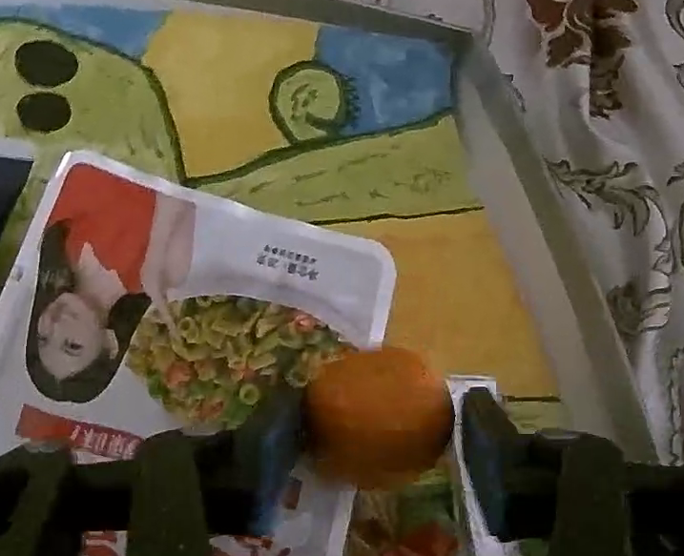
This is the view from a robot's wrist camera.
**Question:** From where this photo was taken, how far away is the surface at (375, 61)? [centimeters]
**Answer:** Roughly 30.6cm

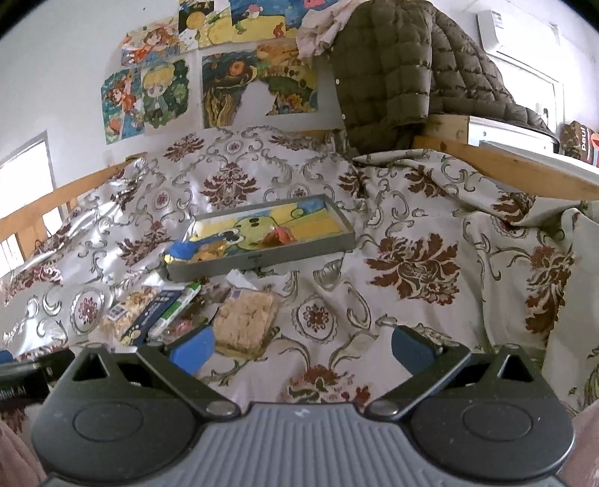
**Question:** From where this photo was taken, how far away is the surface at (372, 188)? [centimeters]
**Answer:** Roughly 70.6cm

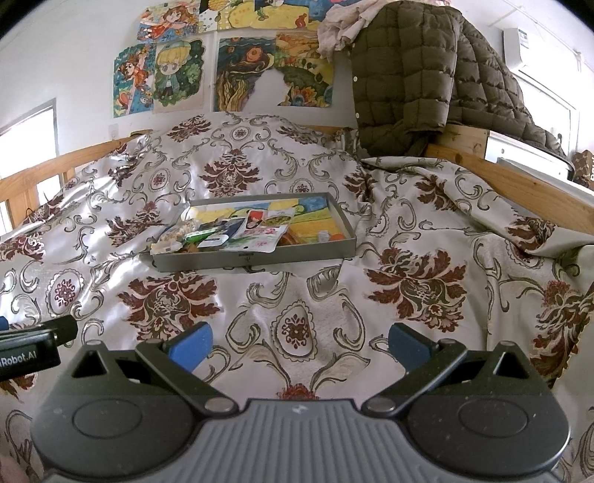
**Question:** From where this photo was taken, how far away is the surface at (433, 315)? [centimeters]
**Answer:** Roughly 31.9cm

